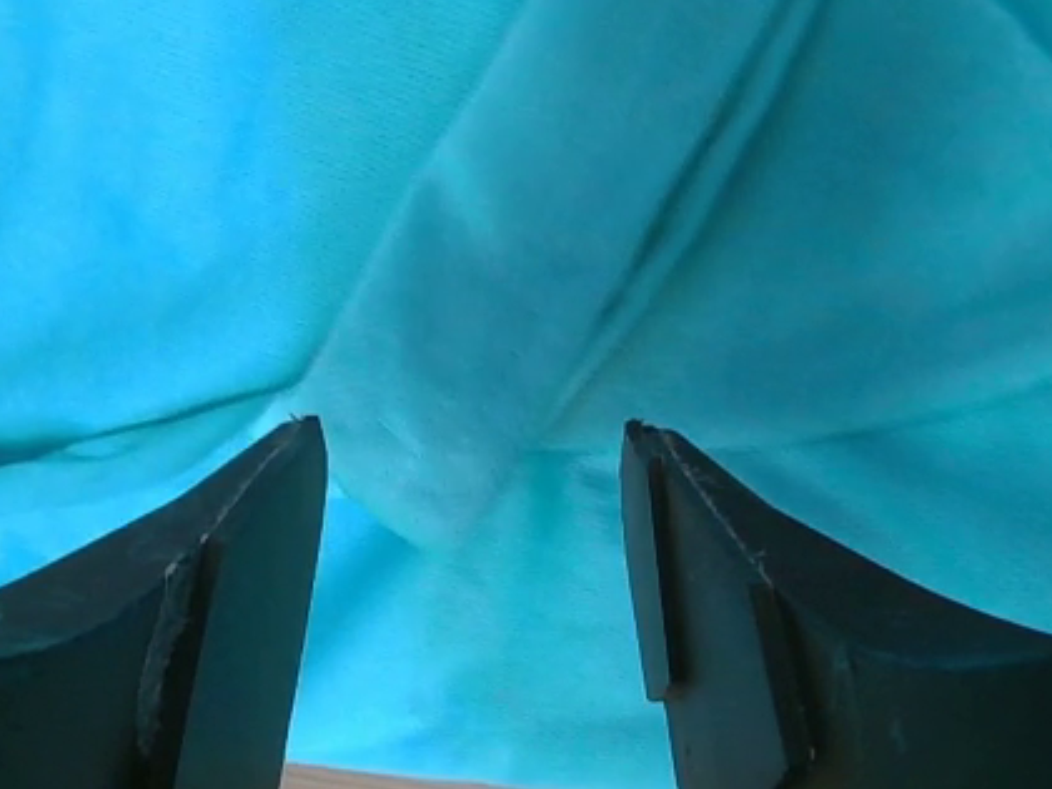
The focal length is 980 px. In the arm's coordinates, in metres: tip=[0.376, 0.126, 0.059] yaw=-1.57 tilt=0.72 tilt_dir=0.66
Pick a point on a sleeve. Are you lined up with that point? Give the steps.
Sleeve: pixel (617, 154)
Spot straight below the gripper: (550, 385)
Error right in the image ≈ 0.009 m
Error up in the image ≈ 0.040 m
Image right, in the arm's axes = (cos(yaw), sin(yaw)) = (cos(-1.57), sin(-1.57)) = (0.001, -1.000)
Image up, in the arm's axes = (-sin(yaw), cos(yaw)) = (1.000, 0.001)
Move = error right × image right + error up × image up = 0.009 × (0.001, -1.000) + 0.040 × (1.000, 0.001) = (0.040, -0.009) m
Goal = tip + move = (0.376, 0.126) + (0.040, -0.009) = (0.416, 0.117) m
Length of the move = √(0.040² + (-0.009)²) = 0.041 m
Lined up (within 0.02 m)? 0.041 ≥ 0.02, so no
